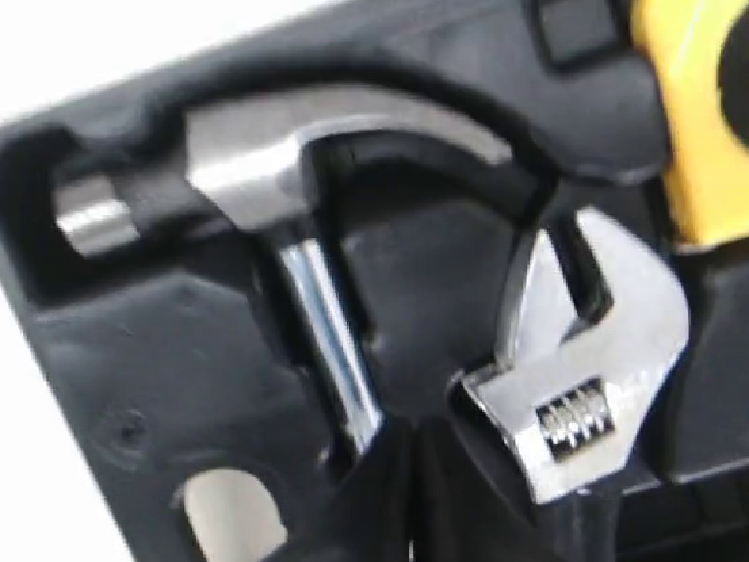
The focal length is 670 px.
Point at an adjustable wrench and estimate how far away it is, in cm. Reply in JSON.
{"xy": [568, 389], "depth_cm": 14.6}
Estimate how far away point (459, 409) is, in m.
0.152
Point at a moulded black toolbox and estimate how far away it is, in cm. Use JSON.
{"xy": [171, 348], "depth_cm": 14.5}
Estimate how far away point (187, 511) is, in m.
0.157
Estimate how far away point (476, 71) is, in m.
0.131
